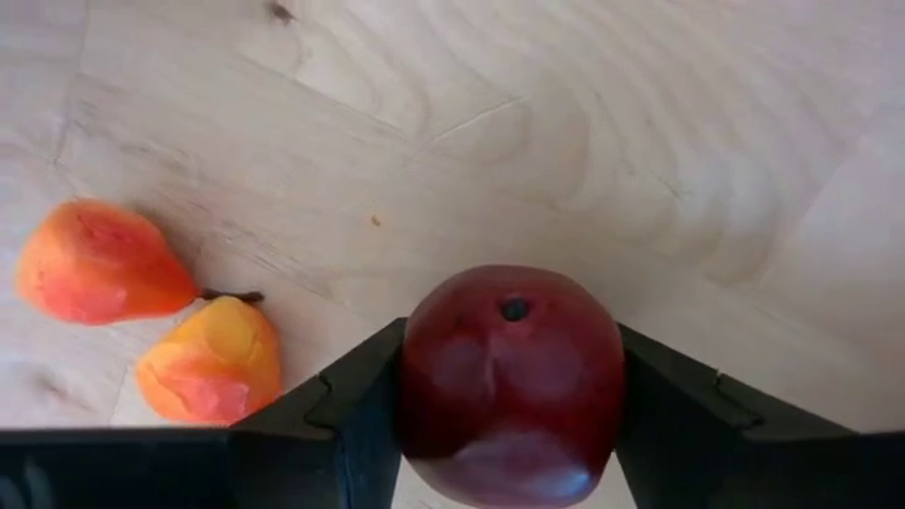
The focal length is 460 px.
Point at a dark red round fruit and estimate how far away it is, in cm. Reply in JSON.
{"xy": [514, 368], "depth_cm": 7.2}
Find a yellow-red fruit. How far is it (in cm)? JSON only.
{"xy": [102, 275], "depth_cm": 9.8}
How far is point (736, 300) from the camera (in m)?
0.102
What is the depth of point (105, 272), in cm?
9.9
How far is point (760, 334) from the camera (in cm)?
10.3
